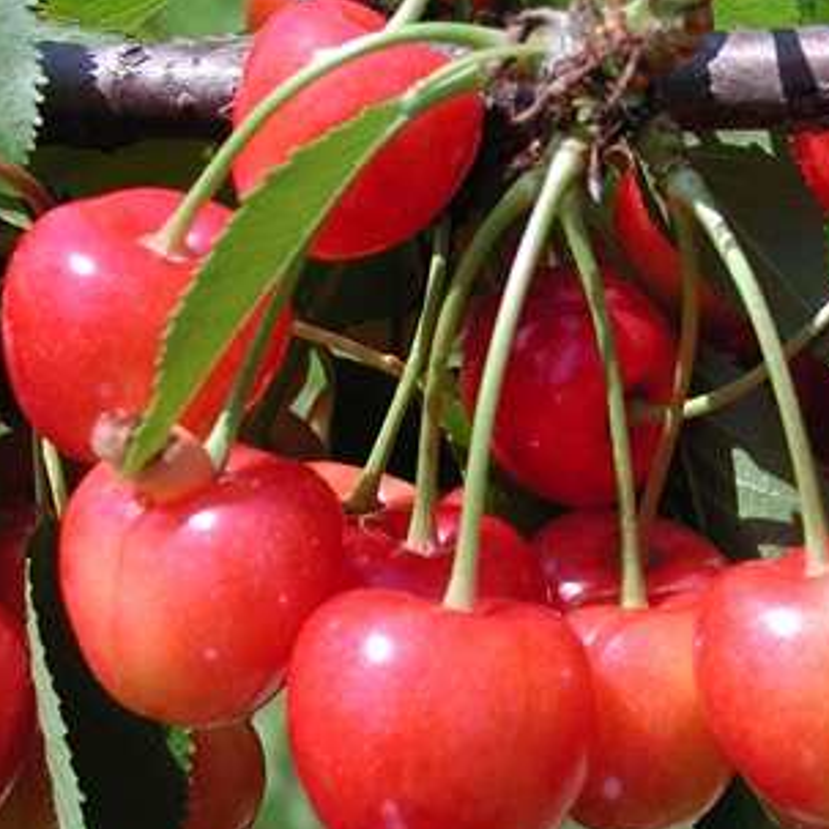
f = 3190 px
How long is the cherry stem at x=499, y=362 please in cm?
~4.0cm.
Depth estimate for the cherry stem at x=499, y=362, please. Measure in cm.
~26.6cm.
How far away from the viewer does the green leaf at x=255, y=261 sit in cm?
~25.1cm.
